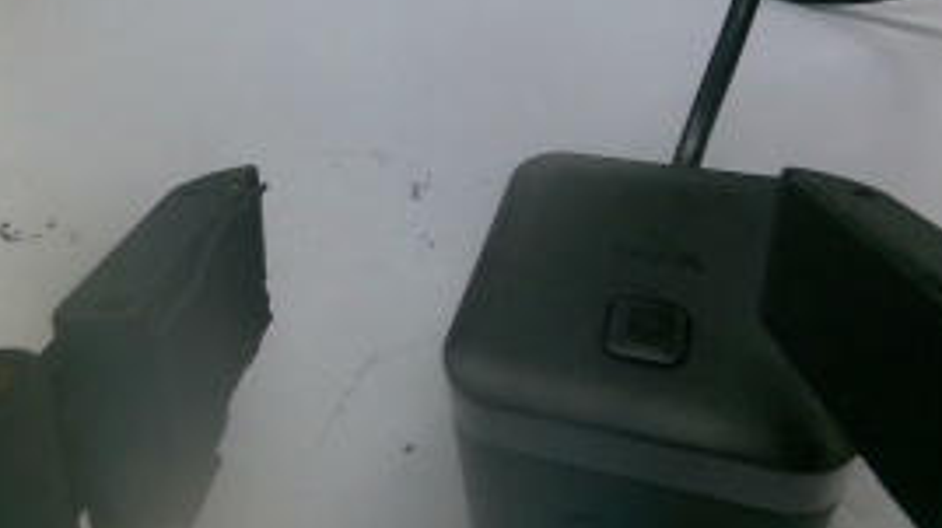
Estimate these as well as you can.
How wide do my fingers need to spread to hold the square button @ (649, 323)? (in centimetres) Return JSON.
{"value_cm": 1.2}
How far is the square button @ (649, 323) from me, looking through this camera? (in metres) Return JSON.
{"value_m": 0.116}
